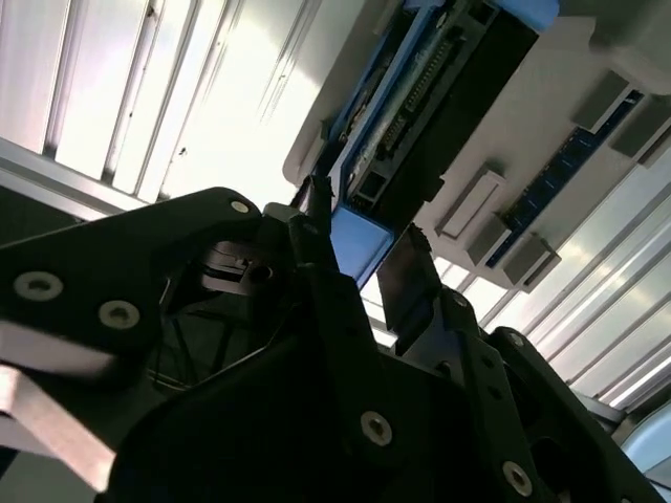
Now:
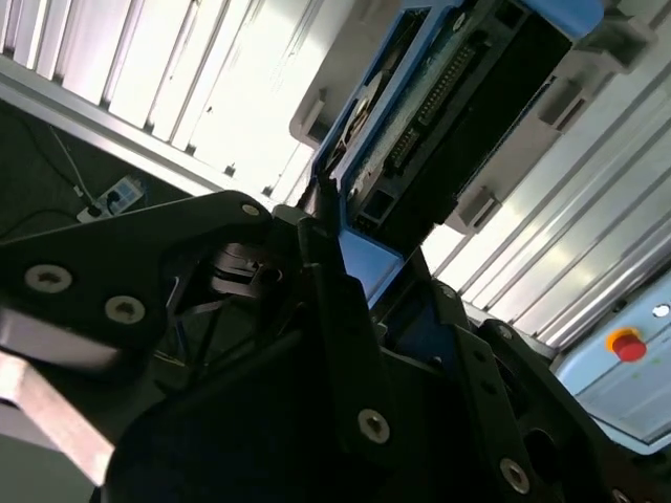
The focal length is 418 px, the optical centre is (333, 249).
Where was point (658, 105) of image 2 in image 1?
out of view
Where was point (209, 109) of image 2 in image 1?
[182, 151]
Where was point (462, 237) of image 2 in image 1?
[507, 291]
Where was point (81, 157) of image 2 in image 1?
hidden
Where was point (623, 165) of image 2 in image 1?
out of view
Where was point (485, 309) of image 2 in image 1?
hidden
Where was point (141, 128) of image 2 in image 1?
[97, 179]
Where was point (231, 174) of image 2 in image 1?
hidden
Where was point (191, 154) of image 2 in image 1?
hidden
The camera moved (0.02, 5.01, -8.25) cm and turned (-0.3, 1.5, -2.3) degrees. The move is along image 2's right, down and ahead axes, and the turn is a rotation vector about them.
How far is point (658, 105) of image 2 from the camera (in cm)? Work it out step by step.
Same point in image 1: out of view, so can't triangulate
Estimated depth ≈ 36.2 cm
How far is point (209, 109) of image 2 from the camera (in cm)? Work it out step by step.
Same point in image 1: (182, 151)
Lens distortion: small
Without the rotation = (182, 151) rotated by (0.3, -1.5, 2.3) degrees = (173, 141)
Disparity in x = 173 - 209 = -36 px
Pixels from centre = 173 - 333 = -160 px
Depth = (focal length * move right - pixels from centre * move ahead) / disparity = (418 * 0.02 - (-160) * (-8.25)) / (-36) = (8.36 - 1320) / (-36) = -1311.64 / (-36) = 36.4 cm
